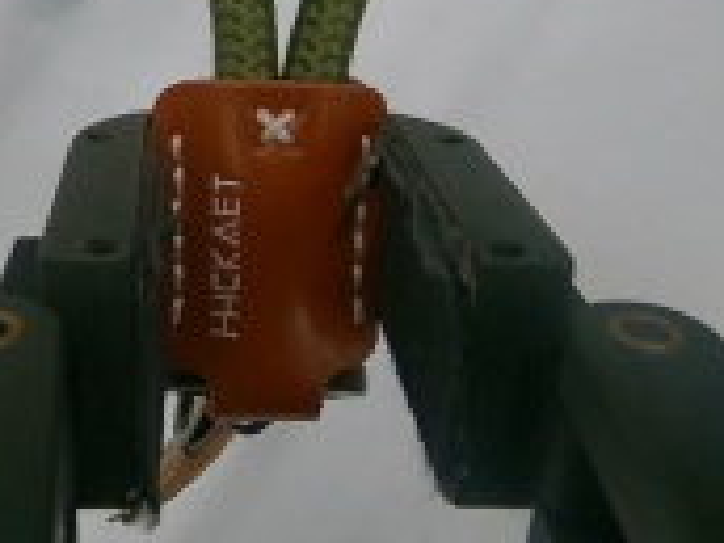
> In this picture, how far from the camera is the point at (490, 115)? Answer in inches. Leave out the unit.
11.8
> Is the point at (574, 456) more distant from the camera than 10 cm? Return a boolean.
false
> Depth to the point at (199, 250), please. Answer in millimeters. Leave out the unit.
92
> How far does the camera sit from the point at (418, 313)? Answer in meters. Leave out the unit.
0.088
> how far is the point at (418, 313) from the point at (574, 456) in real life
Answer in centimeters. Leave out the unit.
1.9
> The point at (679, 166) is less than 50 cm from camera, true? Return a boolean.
true
